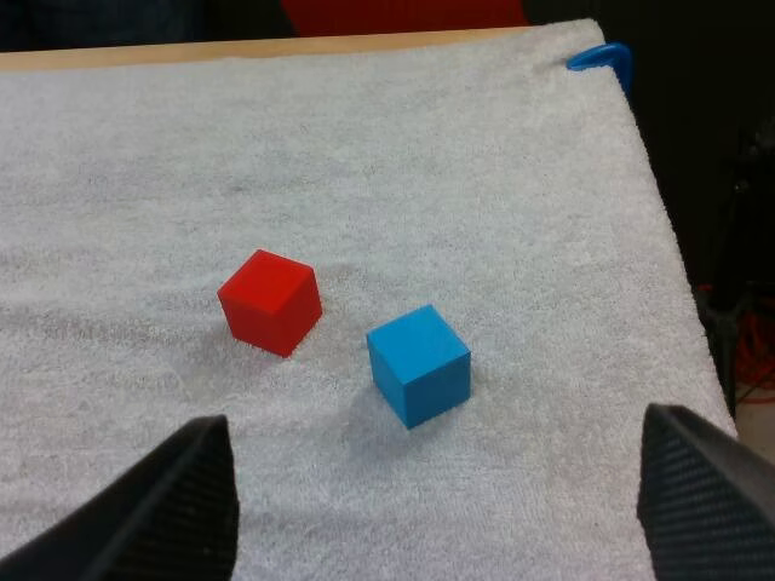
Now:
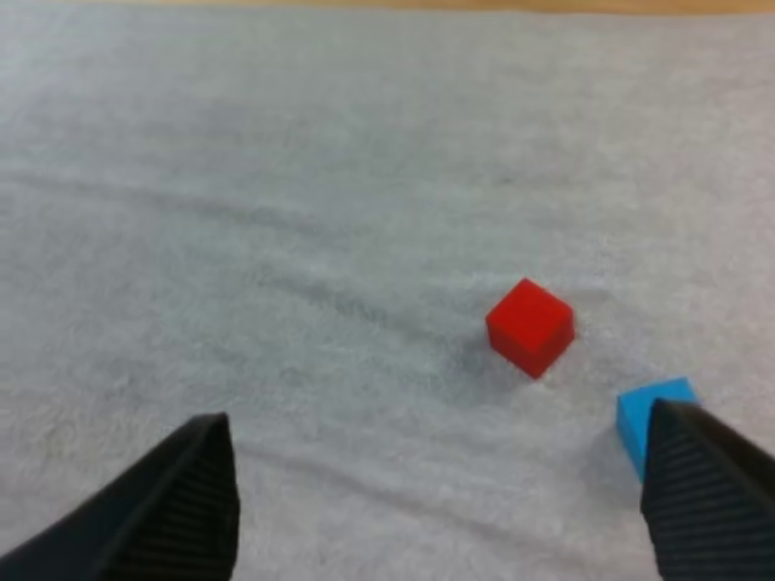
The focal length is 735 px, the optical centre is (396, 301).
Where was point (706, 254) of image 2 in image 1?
[440, 222]
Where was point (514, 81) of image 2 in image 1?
[237, 111]
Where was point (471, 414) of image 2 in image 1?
[215, 406]
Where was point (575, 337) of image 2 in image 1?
[323, 311]
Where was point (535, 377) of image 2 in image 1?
[285, 355]
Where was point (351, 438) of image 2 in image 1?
[66, 463]
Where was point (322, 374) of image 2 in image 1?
[27, 402]
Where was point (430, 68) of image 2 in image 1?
[149, 108]
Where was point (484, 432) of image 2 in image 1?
[232, 421]
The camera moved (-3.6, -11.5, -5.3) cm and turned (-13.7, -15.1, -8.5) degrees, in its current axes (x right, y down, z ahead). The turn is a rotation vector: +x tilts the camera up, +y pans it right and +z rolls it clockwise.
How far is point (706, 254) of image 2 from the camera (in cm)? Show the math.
In image 1: (440, 222)
Lens distortion: small
Corrected for the turn = (440, 222) rotated by (13.7, 15.1, 8.5) degrees = (678, 49)
Shift in y = 49 − 254 = -205 px
Pixels from centre = 49 − 301 = -252 px
Depth = (focal length × move down − pixels from centre × move ahead) / shift = (735 × (-11.5) − (-252) × (-5.3)) / (-205) = (-8452.5 − 1335.6) / (-205) = -9788.1 / (-205) = 47.7 cm
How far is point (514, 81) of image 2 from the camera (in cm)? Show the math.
In image 1: (237, 111)
Lens distortion: small
Corrected for the turn = (237, 111) rotated by (13.7, 15.1, 8.5) degrees = (473, -97)
Shift in y = -97 − 81 = -178 px
Pixels from centre = -97 − 301 = -398 px
Depth = (focal length × move down − pixels from centre × move ahead) / shift = (735 × (-11.5) − (-398) × (-5.3)) / (-178) = (-8452.5 − 2109.4) / (-178) = -10561.9 / (-178) = 59.3 cm
